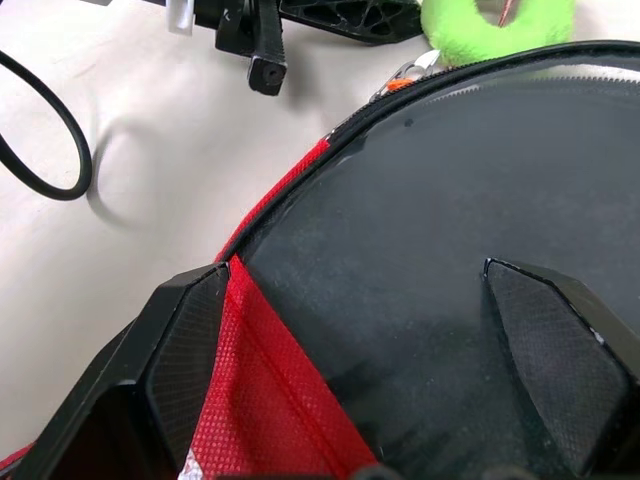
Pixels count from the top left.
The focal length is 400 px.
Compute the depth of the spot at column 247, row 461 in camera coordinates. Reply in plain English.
0.086 m, roughly.

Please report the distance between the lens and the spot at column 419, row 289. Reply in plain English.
0.106 m or so.

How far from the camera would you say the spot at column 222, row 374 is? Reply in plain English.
Looks like 0.096 m.

